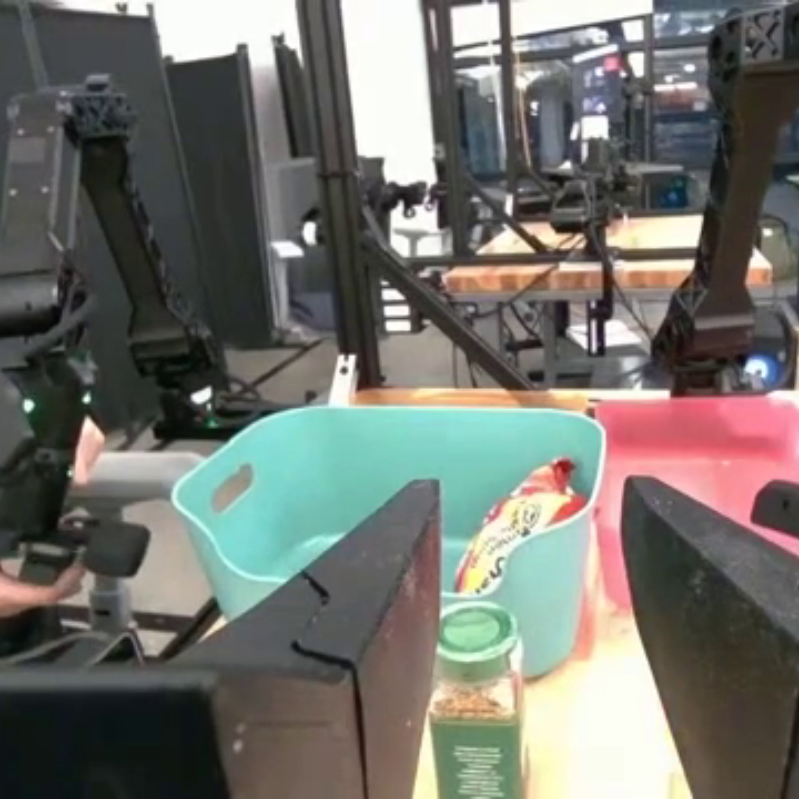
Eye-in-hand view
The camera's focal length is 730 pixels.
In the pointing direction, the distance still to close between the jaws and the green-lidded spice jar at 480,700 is 15.9 cm.
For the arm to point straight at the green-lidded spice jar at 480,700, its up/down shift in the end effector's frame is 18.6 cm down.
